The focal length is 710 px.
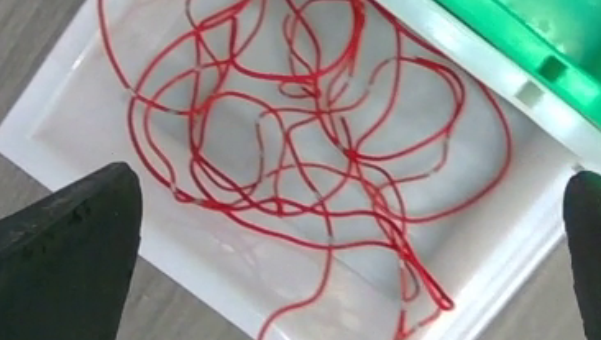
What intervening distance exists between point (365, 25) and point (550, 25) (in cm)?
7.4

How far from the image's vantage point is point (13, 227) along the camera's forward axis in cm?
11.3

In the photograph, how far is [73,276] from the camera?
120mm

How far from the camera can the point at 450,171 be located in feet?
0.97

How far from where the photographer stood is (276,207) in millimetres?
299

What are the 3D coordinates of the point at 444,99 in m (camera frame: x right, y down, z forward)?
(0.059, -0.029, 0.286)

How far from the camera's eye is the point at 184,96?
0.30 meters

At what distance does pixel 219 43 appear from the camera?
0.29m

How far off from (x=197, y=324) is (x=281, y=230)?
6.8cm

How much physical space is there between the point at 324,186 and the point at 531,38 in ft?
0.40

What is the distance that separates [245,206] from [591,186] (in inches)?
7.15

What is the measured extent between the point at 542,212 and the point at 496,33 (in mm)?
80

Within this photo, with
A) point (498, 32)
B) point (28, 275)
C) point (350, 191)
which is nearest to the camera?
point (28, 275)

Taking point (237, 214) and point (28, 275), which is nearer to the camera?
point (28, 275)

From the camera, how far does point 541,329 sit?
0.31 m

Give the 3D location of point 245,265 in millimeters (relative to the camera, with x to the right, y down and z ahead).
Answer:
(-18, 31, 246)

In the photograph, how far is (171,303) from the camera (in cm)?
32.7

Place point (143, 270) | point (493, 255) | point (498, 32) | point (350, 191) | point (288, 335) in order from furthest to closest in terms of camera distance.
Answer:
point (143, 270) → point (350, 191) → point (493, 255) → point (288, 335) → point (498, 32)

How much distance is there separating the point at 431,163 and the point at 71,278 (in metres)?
0.20

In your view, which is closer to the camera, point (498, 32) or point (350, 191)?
point (498, 32)

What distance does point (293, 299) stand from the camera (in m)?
0.25

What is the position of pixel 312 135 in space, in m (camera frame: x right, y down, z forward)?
(0.006, -0.015, 0.294)

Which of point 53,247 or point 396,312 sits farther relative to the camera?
point 396,312
